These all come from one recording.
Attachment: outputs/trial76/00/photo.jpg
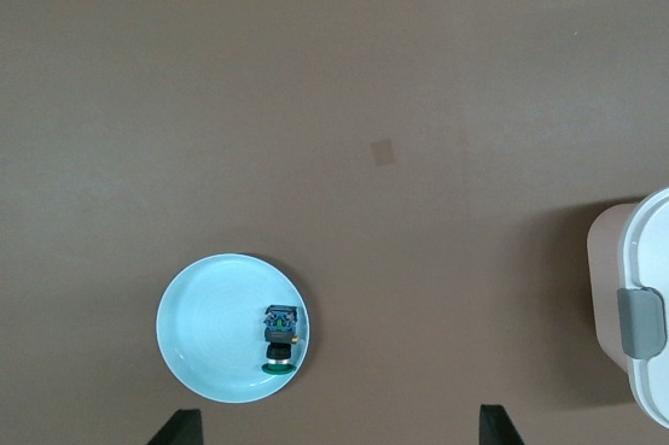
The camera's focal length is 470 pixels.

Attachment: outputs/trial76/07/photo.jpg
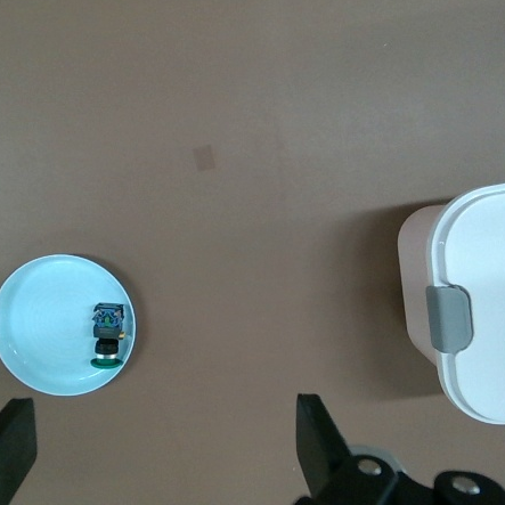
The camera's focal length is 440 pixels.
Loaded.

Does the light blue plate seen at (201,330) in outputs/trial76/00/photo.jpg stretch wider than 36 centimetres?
No
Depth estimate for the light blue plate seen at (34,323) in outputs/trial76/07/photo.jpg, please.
About 57.7 centimetres from the camera.
